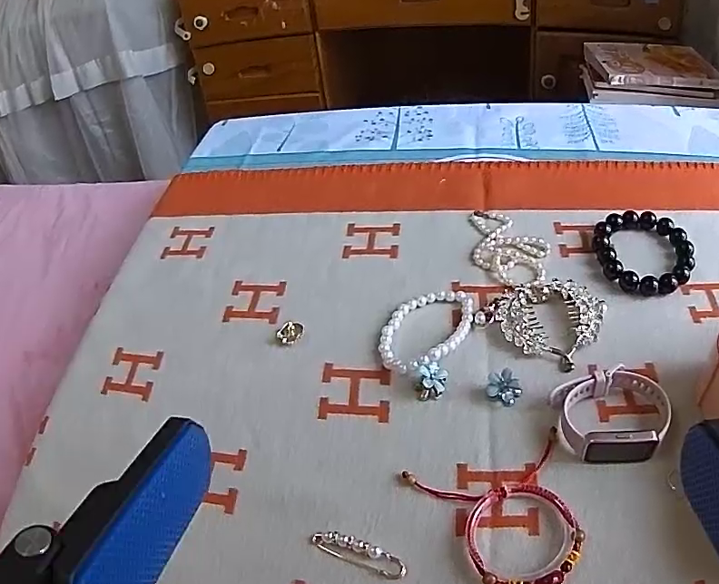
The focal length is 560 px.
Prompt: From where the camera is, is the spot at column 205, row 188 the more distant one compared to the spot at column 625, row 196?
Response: yes

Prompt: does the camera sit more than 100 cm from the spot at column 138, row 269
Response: no

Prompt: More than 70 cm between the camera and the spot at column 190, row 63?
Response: yes

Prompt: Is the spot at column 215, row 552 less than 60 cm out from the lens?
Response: yes

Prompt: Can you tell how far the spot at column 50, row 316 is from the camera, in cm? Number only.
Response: 66

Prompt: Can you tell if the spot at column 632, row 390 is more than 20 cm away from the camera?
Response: yes

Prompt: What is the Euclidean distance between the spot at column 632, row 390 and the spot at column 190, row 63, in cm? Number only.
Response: 143

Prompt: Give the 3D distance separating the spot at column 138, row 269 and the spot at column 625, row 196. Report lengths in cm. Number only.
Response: 44

